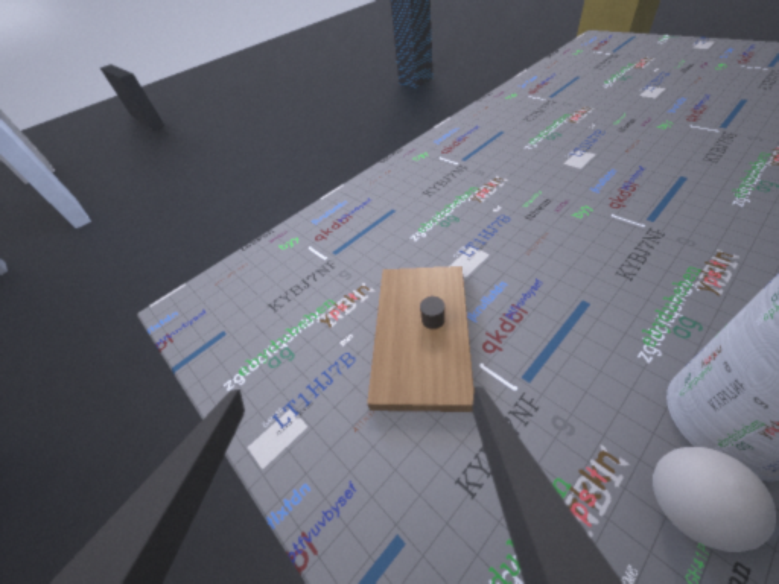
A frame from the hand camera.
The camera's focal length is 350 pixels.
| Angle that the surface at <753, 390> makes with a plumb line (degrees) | 0 |
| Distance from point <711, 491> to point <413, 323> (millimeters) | 180 |
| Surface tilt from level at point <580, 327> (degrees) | 0 |
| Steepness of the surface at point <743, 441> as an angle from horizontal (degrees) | 90 |
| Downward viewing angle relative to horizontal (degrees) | 48 |
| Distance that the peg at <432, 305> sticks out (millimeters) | 17 |
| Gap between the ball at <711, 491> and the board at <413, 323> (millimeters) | 93 |
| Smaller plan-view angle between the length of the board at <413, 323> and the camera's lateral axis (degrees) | 86 |
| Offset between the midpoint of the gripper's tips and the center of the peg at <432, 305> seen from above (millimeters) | 116 |
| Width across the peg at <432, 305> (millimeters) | 18 |
